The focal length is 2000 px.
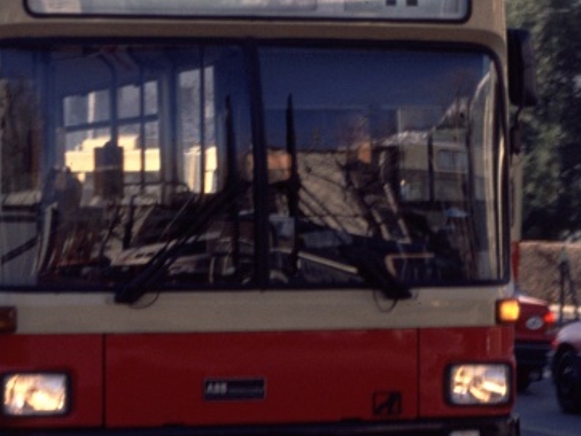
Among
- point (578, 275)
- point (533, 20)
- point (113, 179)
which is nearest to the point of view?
point (113, 179)

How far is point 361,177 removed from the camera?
835 centimetres

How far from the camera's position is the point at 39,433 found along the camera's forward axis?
26.3ft

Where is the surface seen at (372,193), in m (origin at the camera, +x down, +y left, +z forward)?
(-0.10, -0.34, 8.40)

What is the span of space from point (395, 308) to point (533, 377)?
14.5 meters

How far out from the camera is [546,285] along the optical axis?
1688 inches

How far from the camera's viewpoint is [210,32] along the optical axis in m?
8.37

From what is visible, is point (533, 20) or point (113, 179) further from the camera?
point (533, 20)

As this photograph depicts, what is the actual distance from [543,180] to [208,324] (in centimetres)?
4653

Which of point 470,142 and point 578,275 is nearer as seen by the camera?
point 470,142

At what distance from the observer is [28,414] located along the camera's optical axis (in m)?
8.04

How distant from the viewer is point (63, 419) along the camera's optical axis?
8051mm

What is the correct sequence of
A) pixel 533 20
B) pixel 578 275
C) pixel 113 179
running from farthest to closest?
pixel 533 20 → pixel 578 275 → pixel 113 179

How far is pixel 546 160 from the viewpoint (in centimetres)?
5413

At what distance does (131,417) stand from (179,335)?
387 millimetres

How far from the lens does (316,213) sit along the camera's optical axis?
834 cm

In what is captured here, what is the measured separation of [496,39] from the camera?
8.81m

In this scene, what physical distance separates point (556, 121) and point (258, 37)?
47.0 metres

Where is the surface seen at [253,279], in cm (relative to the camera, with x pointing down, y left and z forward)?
(25, 15, 823)

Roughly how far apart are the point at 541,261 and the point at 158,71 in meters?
35.5

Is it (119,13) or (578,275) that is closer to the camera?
(119,13)

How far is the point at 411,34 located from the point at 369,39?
196mm

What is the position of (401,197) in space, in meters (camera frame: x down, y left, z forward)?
(-0.09, -0.47, 8.47)
